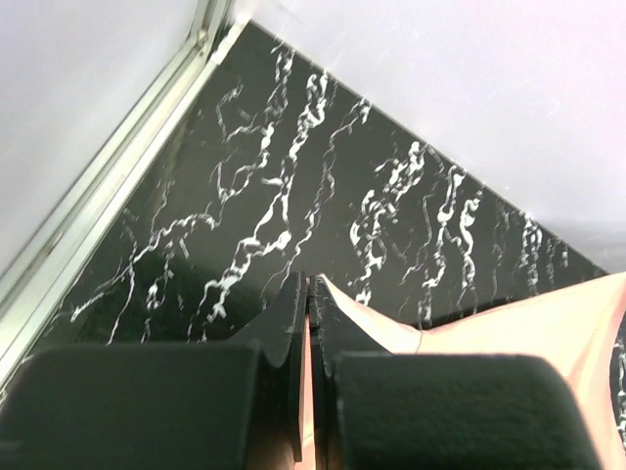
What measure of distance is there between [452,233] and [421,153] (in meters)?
0.120

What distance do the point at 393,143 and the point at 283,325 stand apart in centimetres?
45.3

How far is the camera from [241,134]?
1.321 ft

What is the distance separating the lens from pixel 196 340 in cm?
31.6

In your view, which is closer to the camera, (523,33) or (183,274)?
(183,274)

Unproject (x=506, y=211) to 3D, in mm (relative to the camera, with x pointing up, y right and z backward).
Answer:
(42, 292, -578)

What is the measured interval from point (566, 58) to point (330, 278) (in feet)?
1.091

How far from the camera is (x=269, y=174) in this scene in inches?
15.87

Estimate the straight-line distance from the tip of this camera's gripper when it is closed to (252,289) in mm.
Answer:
213

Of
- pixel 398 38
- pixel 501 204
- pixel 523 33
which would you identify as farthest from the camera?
pixel 501 204

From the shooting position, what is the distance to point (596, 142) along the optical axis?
1.500ft

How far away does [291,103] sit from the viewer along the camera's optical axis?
0.450 metres

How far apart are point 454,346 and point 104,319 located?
0.355m

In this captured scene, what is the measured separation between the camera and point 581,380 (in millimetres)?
494

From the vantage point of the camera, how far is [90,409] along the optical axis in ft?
0.102

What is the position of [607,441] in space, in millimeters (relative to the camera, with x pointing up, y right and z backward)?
(-273, 395, -509)

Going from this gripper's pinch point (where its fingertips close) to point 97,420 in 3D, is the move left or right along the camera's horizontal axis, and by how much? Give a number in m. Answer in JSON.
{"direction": "left", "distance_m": 0.016}

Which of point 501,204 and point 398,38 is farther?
point 501,204

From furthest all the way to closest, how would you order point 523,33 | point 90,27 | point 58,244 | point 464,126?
point 464,126 > point 523,33 > point 58,244 > point 90,27

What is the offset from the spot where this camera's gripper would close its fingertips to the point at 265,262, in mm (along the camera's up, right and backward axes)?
(-4, -45, -219)

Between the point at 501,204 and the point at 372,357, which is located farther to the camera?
the point at 501,204

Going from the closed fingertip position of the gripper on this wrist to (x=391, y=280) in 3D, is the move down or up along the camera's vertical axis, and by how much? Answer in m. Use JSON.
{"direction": "down", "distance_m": 0.028}

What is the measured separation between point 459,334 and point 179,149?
1.194ft

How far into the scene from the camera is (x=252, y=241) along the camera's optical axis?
0.369 metres

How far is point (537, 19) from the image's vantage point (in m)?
0.366

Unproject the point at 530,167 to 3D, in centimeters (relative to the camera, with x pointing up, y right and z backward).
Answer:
(9.7, 29.8, -52.2)

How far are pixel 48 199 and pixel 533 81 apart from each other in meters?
0.489
